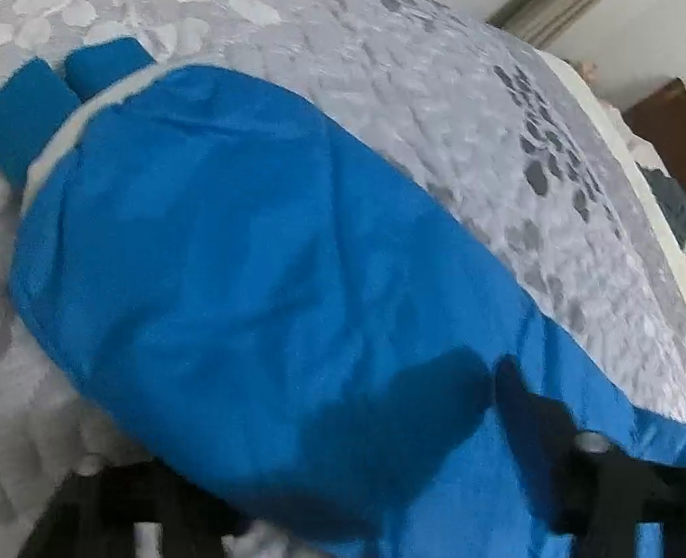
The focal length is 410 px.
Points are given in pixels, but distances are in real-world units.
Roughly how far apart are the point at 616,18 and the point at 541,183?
84.44 inches

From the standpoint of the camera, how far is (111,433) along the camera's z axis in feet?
0.28

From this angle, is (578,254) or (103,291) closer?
(103,291)

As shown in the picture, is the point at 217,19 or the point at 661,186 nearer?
the point at 217,19

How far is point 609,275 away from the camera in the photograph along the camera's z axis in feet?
0.87

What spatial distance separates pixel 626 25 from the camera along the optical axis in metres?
1.51

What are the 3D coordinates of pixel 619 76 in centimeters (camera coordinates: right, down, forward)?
(169.6, -128.7, 189.1)

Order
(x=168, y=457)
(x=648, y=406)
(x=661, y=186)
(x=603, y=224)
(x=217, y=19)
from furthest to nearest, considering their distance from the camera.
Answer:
(x=661, y=186)
(x=603, y=224)
(x=648, y=406)
(x=217, y=19)
(x=168, y=457)

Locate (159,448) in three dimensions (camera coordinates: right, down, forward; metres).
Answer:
(-0.039, 0.035, 0.074)

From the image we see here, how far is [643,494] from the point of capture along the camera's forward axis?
0.167 ft

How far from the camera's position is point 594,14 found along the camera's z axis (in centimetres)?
140.2

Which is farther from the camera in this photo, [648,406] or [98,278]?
[648,406]

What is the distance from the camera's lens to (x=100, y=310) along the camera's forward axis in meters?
0.08

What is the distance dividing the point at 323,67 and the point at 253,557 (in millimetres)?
198

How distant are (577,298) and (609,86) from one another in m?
2.63

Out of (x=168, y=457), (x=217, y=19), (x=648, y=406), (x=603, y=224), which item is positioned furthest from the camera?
(x=603, y=224)

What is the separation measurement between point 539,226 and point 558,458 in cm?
19.1

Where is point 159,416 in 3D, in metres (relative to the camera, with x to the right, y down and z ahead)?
(-0.039, 0.028, 0.075)

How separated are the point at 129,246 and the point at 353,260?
0.238ft

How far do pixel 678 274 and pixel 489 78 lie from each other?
404 millimetres

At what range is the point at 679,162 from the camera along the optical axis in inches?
71.50

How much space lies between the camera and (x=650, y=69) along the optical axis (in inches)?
68.06

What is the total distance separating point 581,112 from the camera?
0.43m
